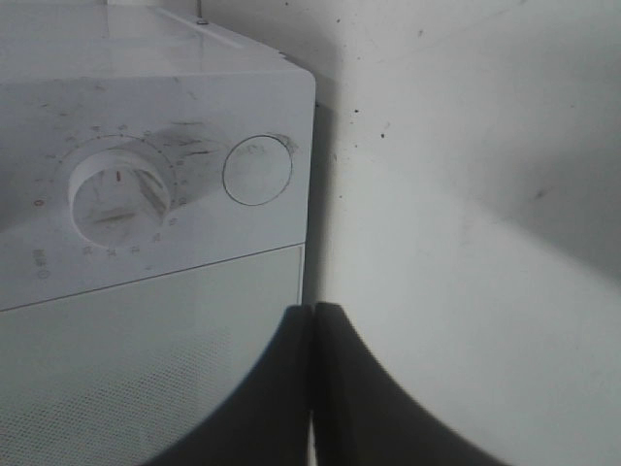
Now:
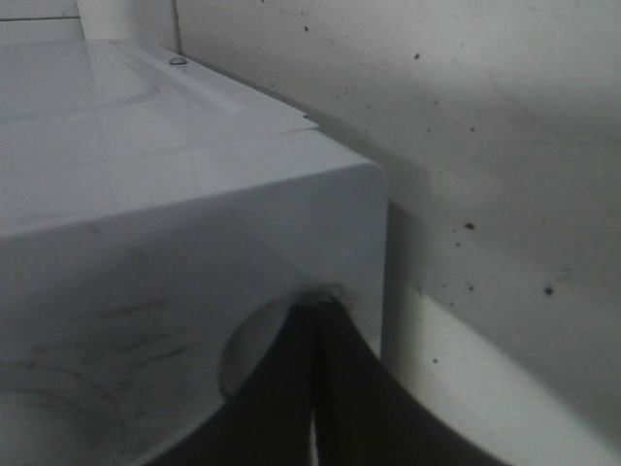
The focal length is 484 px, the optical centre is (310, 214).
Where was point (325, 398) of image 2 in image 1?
on the gripper
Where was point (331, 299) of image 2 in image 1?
[282, 143]
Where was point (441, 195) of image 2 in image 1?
[346, 97]
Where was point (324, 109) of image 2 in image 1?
[293, 53]
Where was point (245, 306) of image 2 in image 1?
[238, 135]
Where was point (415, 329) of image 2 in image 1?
[334, 182]
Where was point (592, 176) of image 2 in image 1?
[396, 76]
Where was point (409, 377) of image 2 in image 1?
[330, 213]
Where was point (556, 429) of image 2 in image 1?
[386, 209]
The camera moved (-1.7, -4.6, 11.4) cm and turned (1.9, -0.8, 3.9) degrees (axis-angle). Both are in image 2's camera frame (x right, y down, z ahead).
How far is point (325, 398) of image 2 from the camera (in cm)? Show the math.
Same point in image 1: it moves with the camera, so can't triangulate
Estimated depth ≈ 8.9 cm
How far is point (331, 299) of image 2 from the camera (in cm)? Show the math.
Same point in image 1: (282, 143)
Lens distortion: small
Without the rotation = (282, 143) rotated by (-1.9, 0.8, -3.9) degrees = (285, 161)
Disparity in y = 161 - 299 = -138 px
Pixels from centre = 161 - 214 = -53 px
Depth = (focal length * move down - pixels from centre * move ahead) / disparity = (484 * (-4.6) - (-53) * 11.4) / (-138) = (-2226.4 - (-604.2)) / (-138) = -1622.2 / (-138) = 11.8 cm
